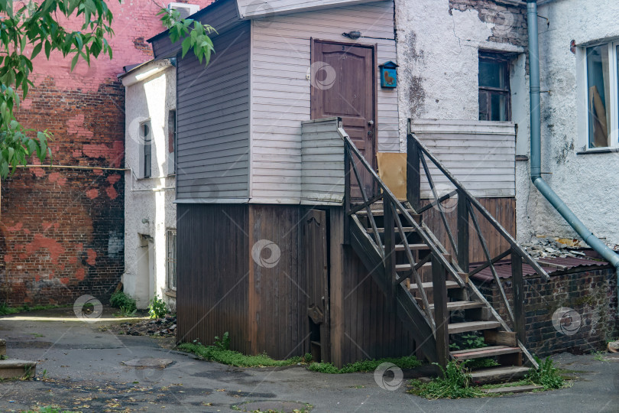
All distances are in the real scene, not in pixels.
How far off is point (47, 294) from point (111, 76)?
5899mm

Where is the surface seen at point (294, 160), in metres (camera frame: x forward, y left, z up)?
(9.82, 0.23, 0.70)

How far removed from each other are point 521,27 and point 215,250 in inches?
257

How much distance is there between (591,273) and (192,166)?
22.1 feet

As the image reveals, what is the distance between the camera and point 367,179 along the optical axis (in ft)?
31.7

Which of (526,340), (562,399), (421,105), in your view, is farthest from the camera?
(421,105)

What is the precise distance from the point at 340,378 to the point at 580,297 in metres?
3.81

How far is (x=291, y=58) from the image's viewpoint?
9758mm

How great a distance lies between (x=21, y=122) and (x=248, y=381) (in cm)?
1113

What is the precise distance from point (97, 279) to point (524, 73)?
11.8m

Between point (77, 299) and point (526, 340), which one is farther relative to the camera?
point (77, 299)

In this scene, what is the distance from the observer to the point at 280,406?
6.79m

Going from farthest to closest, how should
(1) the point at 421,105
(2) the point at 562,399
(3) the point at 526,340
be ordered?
(1) the point at 421,105 > (3) the point at 526,340 > (2) the point at 562,399

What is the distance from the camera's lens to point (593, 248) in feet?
32.6

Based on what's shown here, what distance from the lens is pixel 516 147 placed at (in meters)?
11.1

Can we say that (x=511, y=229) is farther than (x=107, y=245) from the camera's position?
No

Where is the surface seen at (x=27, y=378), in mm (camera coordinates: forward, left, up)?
(7355, 3188, -1951)

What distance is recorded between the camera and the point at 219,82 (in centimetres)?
1055

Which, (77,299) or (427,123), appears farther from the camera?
(77,299)

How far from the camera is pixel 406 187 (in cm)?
974

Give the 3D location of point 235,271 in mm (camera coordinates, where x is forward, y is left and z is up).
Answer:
(10141, 1151, -1020)

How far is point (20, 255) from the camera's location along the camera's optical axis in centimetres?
1620

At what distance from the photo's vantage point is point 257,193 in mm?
9586
